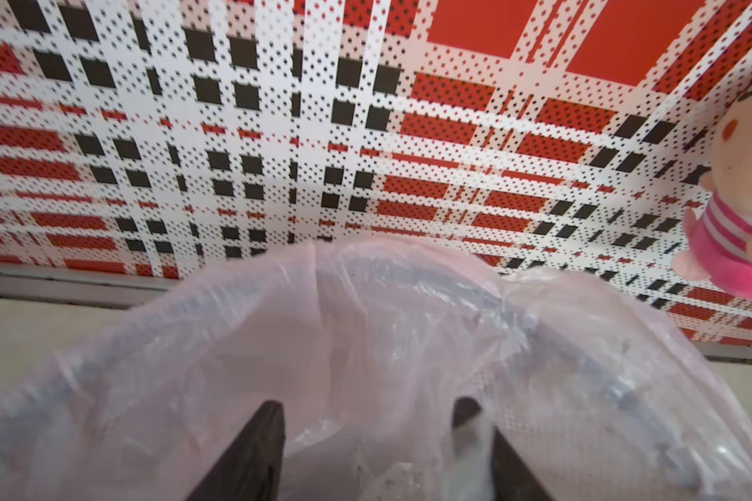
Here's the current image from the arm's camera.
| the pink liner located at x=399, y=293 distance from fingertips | 0.05m |
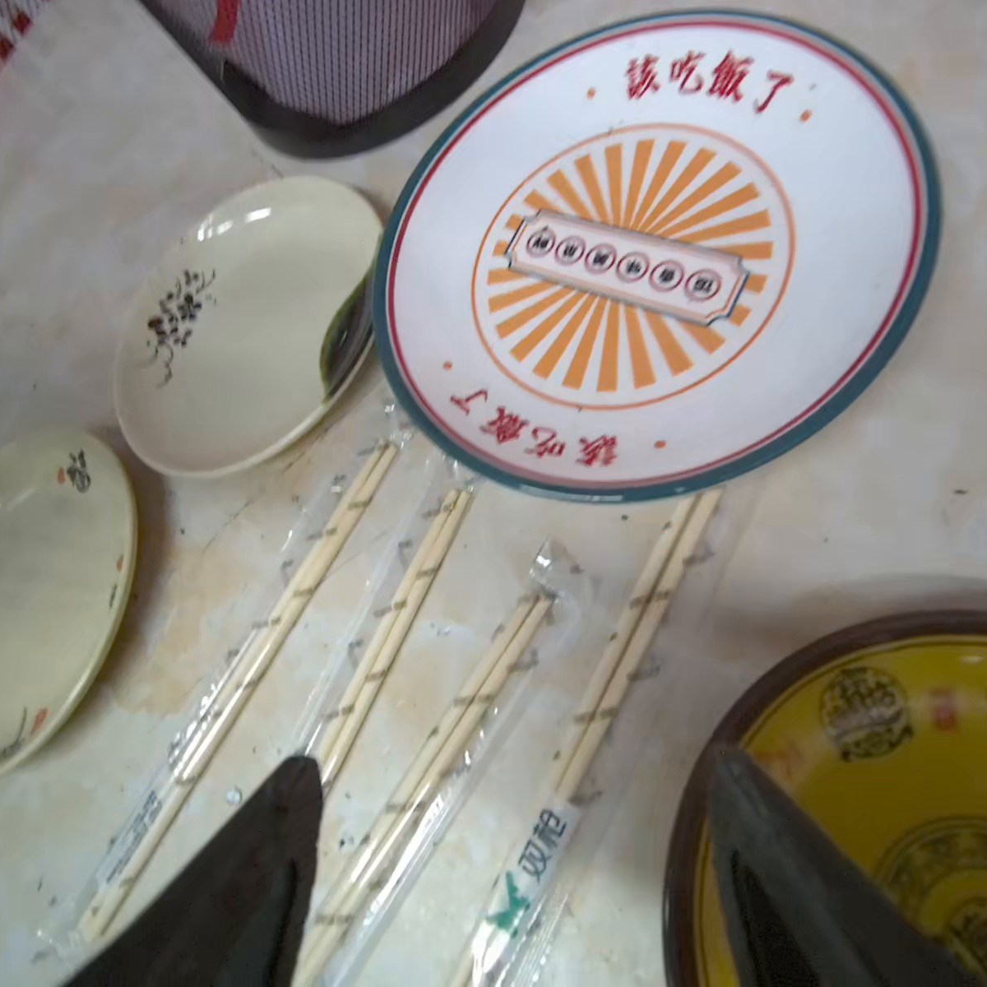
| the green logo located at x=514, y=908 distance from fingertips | 0.10m |
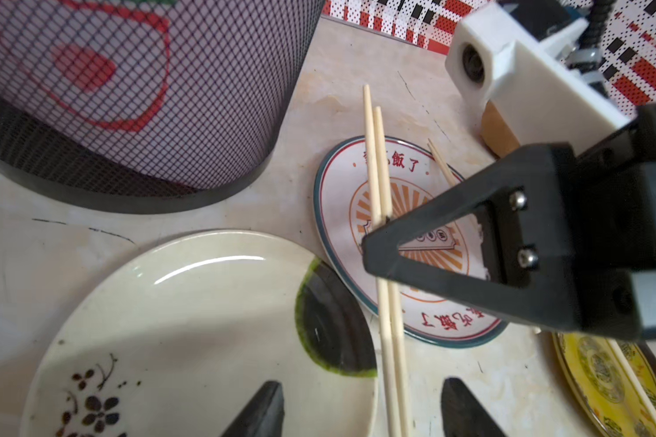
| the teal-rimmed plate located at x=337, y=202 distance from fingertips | 0.17m |
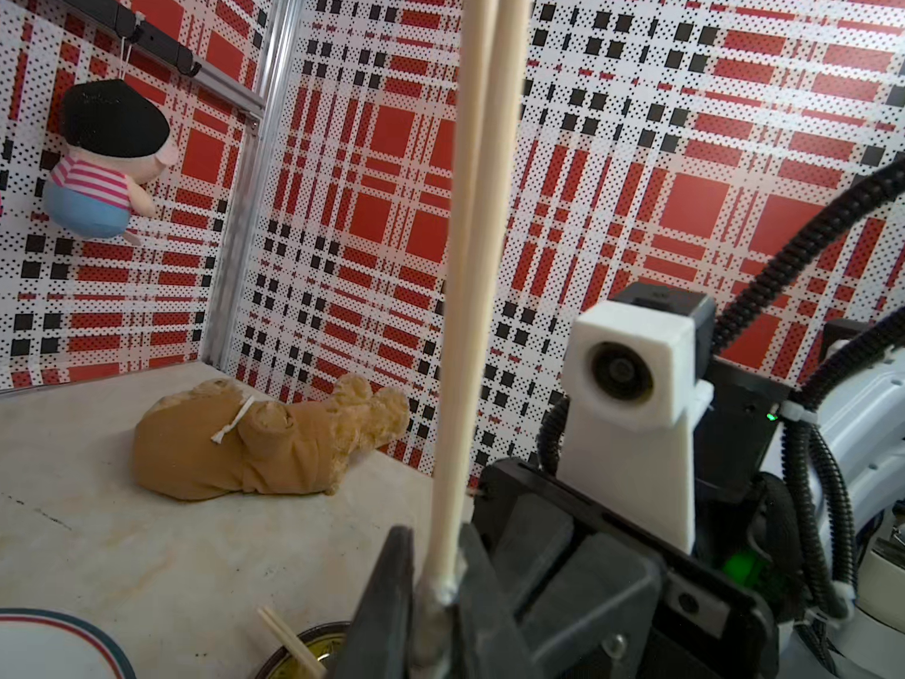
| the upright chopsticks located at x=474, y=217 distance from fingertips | 0.08m |
